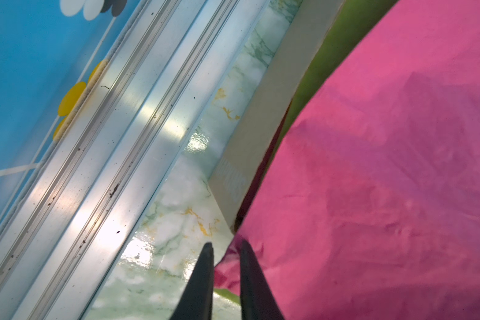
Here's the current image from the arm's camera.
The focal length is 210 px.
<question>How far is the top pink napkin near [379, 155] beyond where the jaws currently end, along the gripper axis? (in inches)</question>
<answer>Around 0.8in</answer>
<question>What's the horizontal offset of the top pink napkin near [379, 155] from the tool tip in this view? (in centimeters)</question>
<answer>7.4cm right</answer>
